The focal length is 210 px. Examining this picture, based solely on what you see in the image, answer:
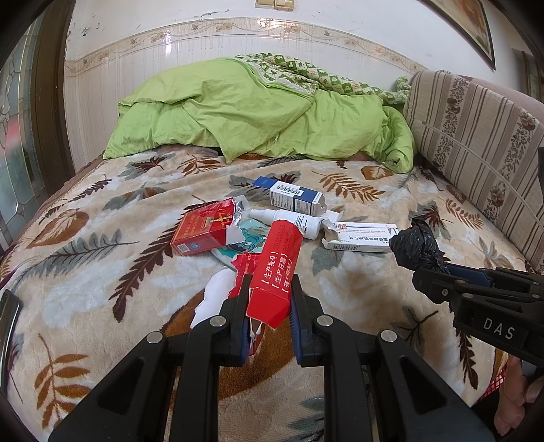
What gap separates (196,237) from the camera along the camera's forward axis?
213mm

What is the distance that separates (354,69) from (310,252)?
40.43 inches

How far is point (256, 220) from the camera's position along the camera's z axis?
301mm

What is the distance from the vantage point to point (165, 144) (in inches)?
21.80

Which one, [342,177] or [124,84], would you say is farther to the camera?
[124,84]

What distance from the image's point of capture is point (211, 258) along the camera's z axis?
9.09 inches

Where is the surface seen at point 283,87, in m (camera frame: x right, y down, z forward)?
(0.037, -0.433, 0.550)

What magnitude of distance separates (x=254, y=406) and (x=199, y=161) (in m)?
0.515

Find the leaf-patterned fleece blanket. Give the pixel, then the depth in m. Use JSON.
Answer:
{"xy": [102, 272], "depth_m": 0.185}

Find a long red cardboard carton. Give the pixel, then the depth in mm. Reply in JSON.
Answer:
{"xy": [277, 269], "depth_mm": 104}

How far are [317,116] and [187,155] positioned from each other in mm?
414

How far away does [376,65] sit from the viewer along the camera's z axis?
0.748 m

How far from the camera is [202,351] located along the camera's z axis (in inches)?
2.37

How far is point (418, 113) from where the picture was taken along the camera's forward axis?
537 millimetres

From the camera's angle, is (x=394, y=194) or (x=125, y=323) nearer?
(x=125, y=323)

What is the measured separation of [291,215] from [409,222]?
23.8 cm

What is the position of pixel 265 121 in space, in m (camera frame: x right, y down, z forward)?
(-0.015, -0.286, 0.517)

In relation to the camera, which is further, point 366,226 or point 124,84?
point 124,84

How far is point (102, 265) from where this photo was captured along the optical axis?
193 mm
